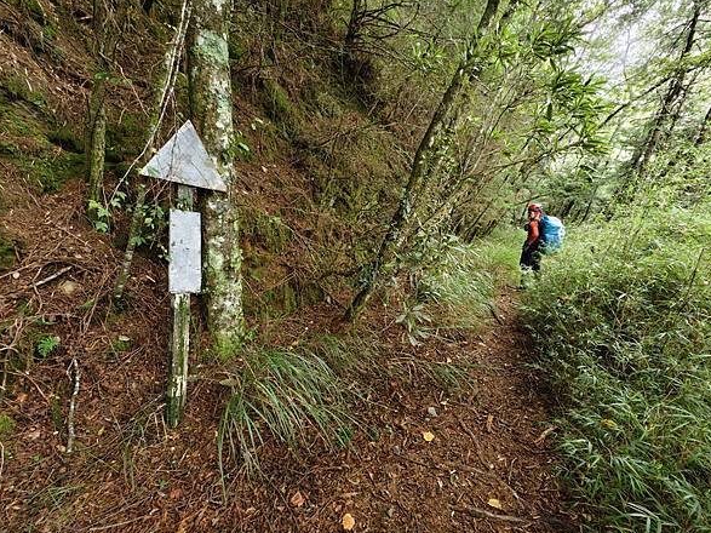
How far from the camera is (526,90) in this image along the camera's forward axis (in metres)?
3.41

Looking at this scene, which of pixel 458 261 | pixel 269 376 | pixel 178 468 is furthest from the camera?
pixel 458 261

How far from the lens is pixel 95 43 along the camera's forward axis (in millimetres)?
2663

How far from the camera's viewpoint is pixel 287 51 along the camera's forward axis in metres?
4.40

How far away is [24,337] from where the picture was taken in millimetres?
1931

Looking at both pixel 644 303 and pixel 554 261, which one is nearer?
pixel 644 303

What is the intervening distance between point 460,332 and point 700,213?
10.1 feet

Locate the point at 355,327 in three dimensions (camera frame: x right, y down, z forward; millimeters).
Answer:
(-2, 643, 3181)

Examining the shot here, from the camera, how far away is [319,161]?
428 cm

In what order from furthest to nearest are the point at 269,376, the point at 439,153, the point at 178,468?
the point at 439,153 > the point at 269,376 > the point at 178,468

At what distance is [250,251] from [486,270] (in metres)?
4.04

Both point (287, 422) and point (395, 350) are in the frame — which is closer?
point (287, 422)

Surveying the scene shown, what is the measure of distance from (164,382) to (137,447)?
0.44 m

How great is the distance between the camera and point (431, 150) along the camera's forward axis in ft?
9.74

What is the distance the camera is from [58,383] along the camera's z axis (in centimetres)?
199

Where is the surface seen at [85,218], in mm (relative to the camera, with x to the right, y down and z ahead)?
(-2192, -388, 2435)

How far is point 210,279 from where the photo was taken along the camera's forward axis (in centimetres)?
245

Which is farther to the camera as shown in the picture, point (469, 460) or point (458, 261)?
point (458, 261)

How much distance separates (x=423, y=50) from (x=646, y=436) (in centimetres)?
400

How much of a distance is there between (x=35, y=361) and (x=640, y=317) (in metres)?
5.05

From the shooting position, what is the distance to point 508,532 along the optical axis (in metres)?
1.92

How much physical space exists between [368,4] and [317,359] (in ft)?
18.5

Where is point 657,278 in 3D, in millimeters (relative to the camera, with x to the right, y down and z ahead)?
(3127, 120, 3178)
